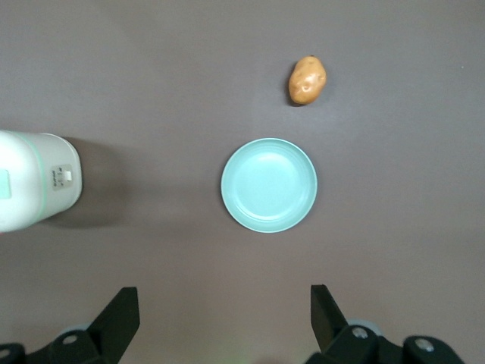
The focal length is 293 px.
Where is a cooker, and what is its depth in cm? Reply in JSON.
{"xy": [34, 191], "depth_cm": 45.4}
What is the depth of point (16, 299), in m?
0.648
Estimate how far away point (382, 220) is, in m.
0.646
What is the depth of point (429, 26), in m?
0.591
